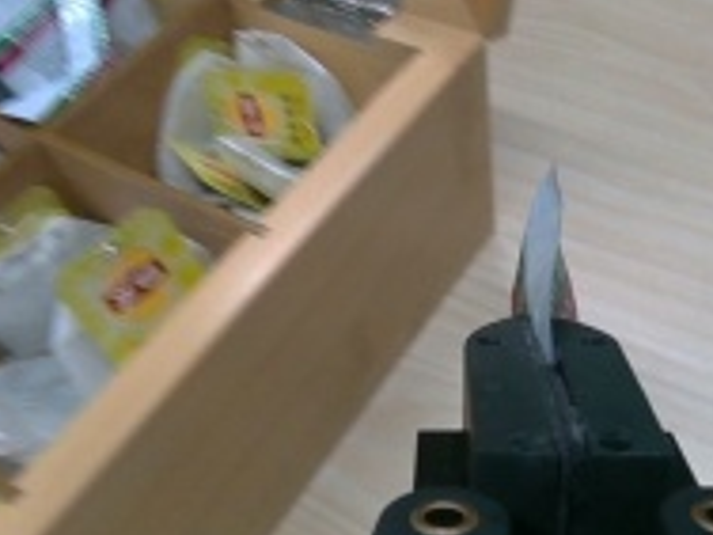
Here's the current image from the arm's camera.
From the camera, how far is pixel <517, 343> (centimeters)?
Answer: 10.6 cm
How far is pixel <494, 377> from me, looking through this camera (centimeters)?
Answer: 9.2 cm
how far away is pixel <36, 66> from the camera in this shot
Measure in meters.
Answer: 0.228 m
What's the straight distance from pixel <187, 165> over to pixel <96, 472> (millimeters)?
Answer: 111 mm
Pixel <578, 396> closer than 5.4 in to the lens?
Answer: Yep
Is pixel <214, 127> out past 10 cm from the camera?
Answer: Yep
